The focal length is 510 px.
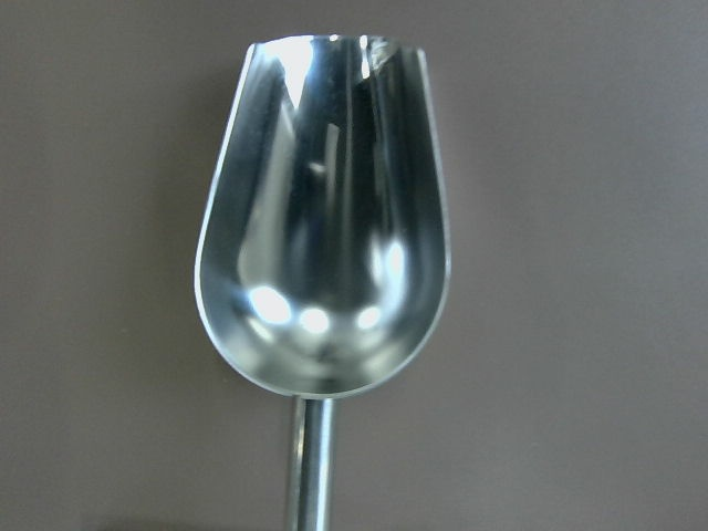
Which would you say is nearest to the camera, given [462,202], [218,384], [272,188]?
[272,188]

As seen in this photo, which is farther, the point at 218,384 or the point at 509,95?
the point at 218,384

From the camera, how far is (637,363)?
224mm

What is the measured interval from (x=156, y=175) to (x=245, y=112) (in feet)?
0.212

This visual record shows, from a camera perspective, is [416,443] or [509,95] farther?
[416,443]

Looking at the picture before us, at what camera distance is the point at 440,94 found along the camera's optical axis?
0.217 metres

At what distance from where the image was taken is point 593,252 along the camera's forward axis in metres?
0.220

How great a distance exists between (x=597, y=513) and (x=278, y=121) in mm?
225

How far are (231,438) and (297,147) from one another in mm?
145

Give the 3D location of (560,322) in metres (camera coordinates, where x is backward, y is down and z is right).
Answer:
(-0.225, 0.026, 0.090)

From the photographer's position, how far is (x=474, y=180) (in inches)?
8.68

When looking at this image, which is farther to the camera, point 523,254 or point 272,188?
point 523,254

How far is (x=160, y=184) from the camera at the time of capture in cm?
23.5

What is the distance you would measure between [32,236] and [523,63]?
0.238 m

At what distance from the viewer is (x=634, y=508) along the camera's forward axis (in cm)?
23.3

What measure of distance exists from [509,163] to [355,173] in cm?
6.9

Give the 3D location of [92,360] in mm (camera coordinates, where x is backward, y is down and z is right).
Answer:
(-251, 47, -129)

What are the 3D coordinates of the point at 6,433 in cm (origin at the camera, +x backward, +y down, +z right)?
(-26.2, 8.7, -18.0)

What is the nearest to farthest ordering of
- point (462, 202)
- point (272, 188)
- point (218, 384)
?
point (272, 188), point (462, 202), point (218, 384)

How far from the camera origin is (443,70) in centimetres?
21.6

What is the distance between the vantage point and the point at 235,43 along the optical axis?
0.223m

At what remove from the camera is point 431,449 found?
0.239 meters
